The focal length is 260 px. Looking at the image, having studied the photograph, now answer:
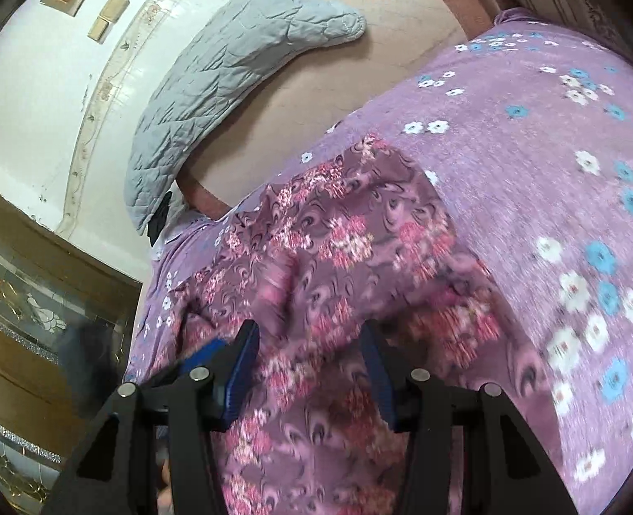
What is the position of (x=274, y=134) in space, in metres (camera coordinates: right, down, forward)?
(-0.076, -0.228, 0.433)

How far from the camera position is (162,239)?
63.9 cm

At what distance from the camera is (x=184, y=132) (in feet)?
1.216

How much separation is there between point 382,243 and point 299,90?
0.341 m

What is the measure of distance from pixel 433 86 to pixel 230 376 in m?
0.382

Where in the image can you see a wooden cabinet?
(33,311)

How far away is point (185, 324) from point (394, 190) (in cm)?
32.0

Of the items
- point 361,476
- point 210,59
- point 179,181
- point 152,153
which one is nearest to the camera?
point 361,476

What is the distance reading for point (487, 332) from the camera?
0.396 ft

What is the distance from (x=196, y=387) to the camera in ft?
0.225

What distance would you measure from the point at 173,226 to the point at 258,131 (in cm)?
36.7

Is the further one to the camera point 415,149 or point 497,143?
point 415,149

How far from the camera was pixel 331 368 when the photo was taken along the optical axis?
179 millimetres

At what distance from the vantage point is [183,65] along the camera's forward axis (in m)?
0.348

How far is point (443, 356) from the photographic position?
0.441ft

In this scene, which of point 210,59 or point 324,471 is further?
point 210,59

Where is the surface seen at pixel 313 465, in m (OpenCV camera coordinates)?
(-0.001, 0.153, 0.144)

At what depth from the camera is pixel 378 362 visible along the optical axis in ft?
0.289
